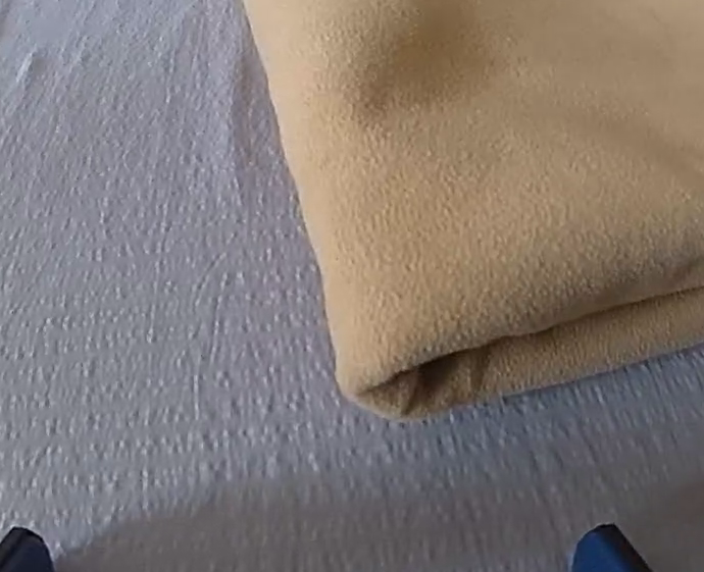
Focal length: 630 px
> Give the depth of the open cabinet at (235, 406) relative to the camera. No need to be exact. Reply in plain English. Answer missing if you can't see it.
missing
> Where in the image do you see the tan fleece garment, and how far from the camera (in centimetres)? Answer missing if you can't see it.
(565, 138), 12 cm
